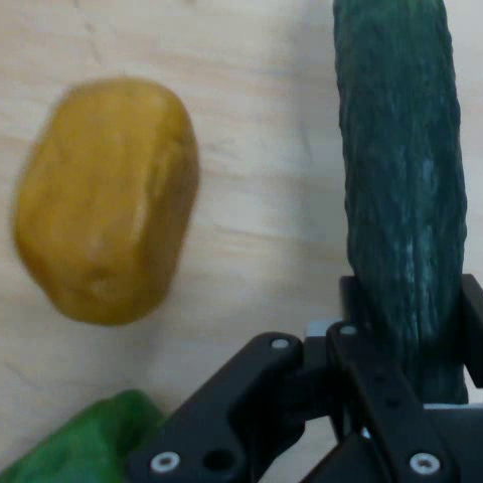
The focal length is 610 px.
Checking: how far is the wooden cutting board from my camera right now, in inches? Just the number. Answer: 9.1
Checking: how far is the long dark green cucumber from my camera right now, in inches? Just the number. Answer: 6.7
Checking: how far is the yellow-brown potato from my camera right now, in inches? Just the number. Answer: 7.8
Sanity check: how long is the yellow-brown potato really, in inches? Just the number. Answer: 3.3
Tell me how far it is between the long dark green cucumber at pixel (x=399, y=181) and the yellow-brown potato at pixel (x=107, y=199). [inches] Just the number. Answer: 3.7
